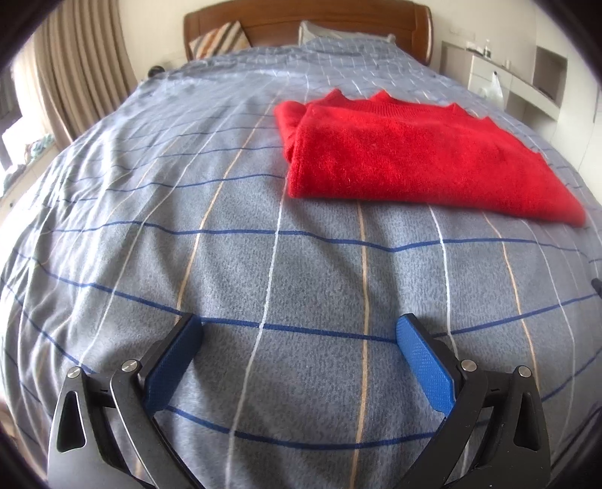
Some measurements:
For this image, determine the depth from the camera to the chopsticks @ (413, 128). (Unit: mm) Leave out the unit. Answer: no chopsticks in this image
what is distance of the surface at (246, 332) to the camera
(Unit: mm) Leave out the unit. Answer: 95
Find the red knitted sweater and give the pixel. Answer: (410, 158)
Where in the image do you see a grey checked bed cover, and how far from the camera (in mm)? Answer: (226, 226), 137 mm
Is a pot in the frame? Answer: nope
